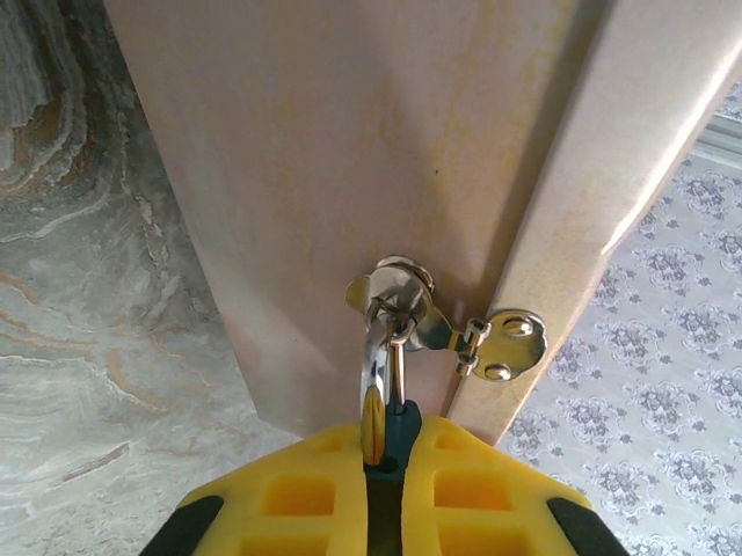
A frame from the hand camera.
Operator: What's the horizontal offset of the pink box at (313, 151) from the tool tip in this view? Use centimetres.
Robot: Approximately 1.1 centimetres to the left.
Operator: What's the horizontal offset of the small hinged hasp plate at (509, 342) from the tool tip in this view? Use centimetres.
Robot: Approximately 2.2 centimetres to the right.
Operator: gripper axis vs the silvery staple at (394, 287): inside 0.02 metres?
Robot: No
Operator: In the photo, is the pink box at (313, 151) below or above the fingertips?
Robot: In the photo, the pink box at (313, 151) is above the fingertips.
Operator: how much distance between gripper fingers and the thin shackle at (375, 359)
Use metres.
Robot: The gap is 0.024 metres.
